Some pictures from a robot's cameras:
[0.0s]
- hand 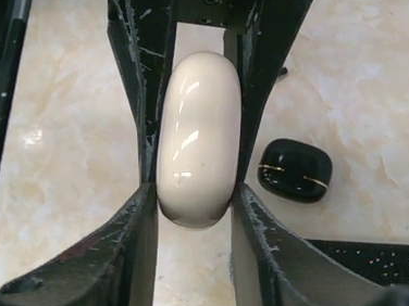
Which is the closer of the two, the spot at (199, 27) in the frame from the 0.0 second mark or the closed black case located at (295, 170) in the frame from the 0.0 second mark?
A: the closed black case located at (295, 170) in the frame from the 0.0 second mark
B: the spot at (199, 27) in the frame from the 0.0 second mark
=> A: the closed black case located at (295, 170) in the frame from the 0.0 second mark
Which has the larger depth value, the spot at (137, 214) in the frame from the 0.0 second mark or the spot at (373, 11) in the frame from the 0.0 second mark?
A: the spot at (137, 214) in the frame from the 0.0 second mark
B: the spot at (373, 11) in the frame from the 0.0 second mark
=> B: the spot at (373, 11) in the frame from the 0.0 second mark
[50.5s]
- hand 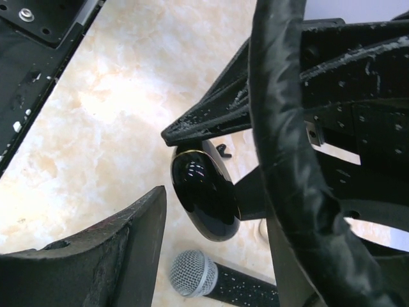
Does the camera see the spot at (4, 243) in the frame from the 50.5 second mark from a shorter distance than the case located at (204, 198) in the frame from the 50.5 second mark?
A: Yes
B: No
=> B: No
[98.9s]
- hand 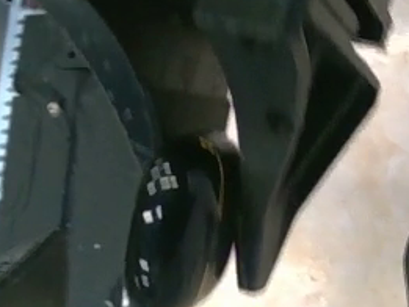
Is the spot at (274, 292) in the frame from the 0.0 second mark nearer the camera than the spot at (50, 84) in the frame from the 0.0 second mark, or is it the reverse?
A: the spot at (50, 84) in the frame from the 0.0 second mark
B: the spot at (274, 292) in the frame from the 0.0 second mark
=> B: the spot at (274, 292) in the frame from the 0.0 second mark
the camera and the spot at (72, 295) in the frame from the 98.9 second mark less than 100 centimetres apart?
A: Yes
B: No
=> A: Yes
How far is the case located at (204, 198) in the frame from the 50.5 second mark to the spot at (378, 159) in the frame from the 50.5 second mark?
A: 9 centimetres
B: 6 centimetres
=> A: 9 centimetres
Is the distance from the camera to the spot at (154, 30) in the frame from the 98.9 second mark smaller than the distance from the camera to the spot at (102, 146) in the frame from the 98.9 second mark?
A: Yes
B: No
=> A: Yes
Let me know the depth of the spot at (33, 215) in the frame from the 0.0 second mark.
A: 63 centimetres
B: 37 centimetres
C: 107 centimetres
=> B: 37 centimetres
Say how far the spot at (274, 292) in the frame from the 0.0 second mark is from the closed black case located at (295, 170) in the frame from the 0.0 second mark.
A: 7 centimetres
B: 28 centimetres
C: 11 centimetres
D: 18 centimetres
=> B: 28 centimetres
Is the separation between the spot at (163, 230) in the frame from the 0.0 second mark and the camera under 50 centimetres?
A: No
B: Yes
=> B: Yes
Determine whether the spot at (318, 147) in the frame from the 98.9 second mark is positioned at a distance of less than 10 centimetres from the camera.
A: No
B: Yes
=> A: No
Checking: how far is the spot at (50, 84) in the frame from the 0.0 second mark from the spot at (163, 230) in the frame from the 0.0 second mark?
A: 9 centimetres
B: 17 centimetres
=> B: 17 centimetres
